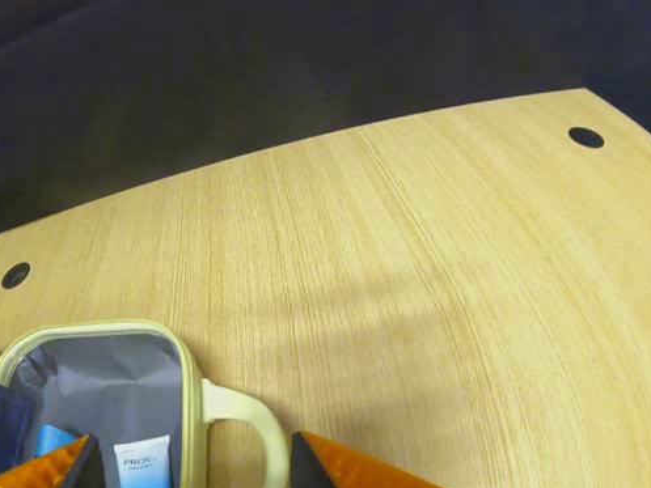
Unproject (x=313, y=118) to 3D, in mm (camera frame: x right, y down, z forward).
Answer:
(-7, -174, 503)

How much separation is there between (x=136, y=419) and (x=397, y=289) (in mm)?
259

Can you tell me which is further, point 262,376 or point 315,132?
point 315,132

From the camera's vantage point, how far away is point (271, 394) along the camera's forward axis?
1.036 ft

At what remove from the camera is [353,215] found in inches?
17.83

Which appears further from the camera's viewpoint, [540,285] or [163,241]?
[163,241]

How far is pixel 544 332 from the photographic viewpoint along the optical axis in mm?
323

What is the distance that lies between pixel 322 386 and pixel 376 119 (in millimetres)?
379

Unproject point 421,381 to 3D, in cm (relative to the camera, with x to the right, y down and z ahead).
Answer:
(8.1, 11.7, 31.1)

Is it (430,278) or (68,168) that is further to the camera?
(68,168)

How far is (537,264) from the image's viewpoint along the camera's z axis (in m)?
0.374

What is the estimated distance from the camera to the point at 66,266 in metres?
0.455

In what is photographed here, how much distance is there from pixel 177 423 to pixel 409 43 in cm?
49.5

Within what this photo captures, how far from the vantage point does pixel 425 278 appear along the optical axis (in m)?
0.382

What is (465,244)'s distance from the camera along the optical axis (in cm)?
40.4

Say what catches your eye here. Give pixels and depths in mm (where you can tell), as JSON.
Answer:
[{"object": "wooden table", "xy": [459, 305], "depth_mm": 356}, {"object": "pale yellow suitcase", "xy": [30, 347], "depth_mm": 298}, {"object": "blue bottle", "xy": [54, 438]}]

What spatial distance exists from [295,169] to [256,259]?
16.3 cm

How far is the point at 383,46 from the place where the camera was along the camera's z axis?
0.430m
